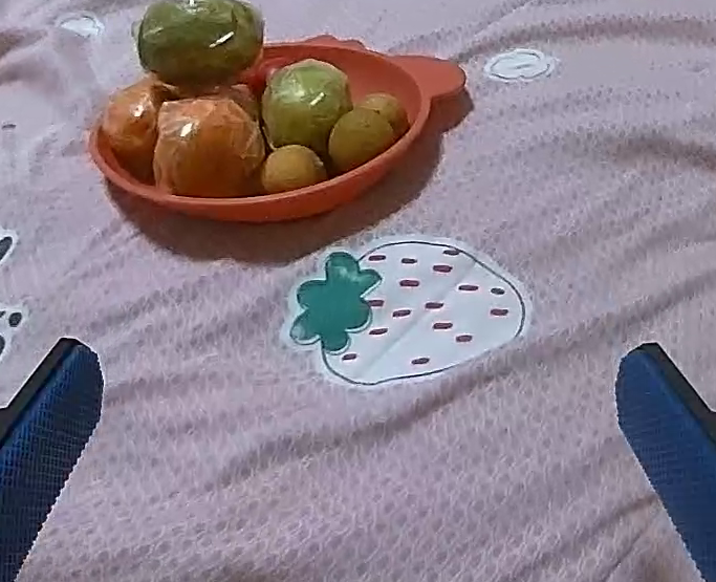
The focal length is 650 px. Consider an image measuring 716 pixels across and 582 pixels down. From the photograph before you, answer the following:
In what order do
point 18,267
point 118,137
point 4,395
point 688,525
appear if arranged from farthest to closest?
point 118,137 > point 18,267 > point 4,395 > point 688,525

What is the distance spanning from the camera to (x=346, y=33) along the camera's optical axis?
326 millimetres

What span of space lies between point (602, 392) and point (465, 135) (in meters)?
0.125

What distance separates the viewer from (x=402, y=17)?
1.083 ft

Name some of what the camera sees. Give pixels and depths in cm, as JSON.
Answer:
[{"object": "smaller green fruit", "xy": [305, 103], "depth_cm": 24.2}, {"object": "large green fruit", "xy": [200, 38], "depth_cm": 24.0}, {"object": "orange plate", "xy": [418, 122], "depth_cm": 24.0}]

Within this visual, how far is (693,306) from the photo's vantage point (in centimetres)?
20.5

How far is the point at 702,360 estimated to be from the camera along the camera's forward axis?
0.623ft

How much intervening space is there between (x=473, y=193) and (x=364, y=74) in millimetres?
94

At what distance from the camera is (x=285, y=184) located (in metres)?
0.232

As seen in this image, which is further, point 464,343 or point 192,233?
point 192,233

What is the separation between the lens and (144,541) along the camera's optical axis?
0.542ft

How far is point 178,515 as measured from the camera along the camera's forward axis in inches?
6.75

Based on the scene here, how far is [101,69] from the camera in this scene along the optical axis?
0.325 m

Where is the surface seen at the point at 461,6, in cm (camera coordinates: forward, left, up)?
(33.1, -5.9, 15.7)

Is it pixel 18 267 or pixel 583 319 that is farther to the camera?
pixel 18 267

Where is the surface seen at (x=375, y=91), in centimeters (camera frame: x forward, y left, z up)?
(28.6, -0.8, 9.1)

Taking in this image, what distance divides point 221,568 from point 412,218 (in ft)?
0.453

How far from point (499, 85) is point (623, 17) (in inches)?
3.61
